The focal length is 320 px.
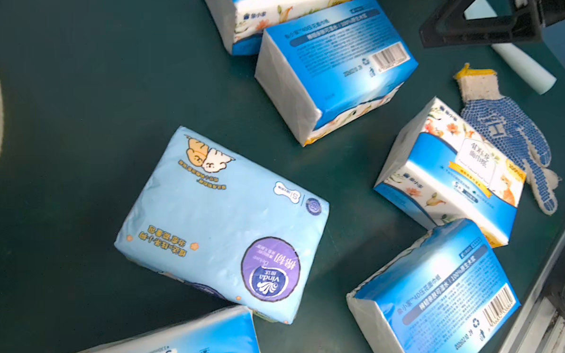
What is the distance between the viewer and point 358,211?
32.8cm

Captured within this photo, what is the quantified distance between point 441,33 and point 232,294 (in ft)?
0.771

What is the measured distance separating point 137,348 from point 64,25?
0.272m

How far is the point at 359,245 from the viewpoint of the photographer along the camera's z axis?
1.040ft

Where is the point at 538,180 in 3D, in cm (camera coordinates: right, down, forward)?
(34.6, 0.5, 39.7)

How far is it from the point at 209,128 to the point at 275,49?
0.300ft

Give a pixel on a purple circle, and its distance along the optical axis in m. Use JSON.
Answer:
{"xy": [272, 268], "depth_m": 0.231}

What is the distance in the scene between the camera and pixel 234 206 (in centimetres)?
23.9

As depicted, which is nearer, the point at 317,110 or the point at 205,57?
the point at 317,110

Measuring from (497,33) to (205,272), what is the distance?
0.253 m

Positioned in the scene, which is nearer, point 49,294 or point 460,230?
point 49,294

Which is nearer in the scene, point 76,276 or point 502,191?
point 76,276

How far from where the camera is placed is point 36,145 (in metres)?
0.276

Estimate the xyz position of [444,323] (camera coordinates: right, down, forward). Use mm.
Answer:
(132, 112, 238)

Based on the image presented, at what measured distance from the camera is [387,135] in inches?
14.53

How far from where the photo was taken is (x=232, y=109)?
329 millimetres

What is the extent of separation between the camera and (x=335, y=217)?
1.050 ft

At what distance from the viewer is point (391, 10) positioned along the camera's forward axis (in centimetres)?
43.5
